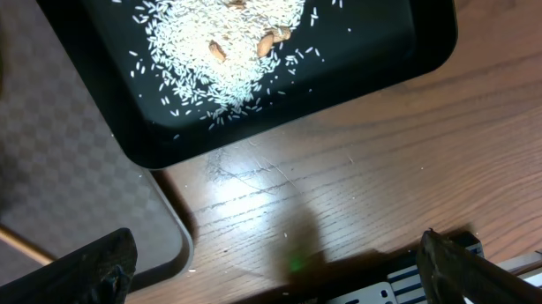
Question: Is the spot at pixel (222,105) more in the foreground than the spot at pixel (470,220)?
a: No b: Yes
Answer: b

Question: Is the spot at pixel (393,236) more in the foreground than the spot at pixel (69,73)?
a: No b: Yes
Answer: a

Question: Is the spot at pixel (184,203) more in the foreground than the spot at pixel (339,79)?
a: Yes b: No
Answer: b

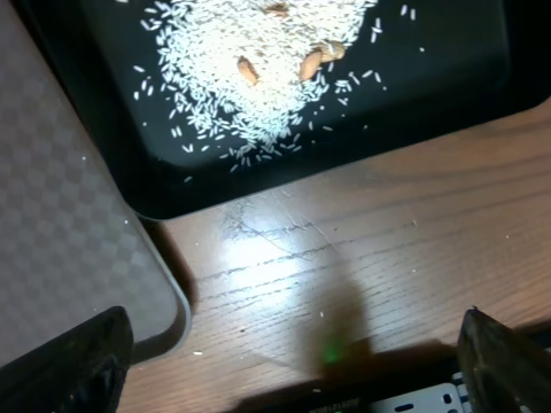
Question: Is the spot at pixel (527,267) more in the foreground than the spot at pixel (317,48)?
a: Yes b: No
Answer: b

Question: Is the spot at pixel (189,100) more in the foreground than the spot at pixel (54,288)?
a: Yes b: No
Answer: a

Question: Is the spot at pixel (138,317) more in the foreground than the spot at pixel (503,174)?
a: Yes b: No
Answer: b

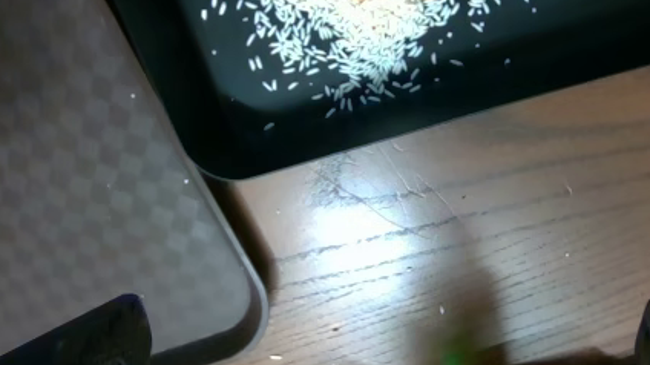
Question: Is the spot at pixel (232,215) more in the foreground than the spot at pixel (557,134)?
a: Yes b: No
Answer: b

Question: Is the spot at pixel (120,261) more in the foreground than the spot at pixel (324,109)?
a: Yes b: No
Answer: b

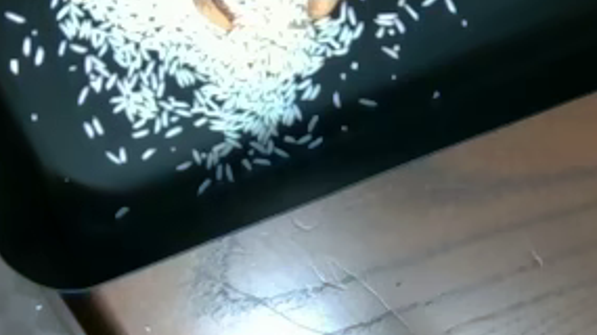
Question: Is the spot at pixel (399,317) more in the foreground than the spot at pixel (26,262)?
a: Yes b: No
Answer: b

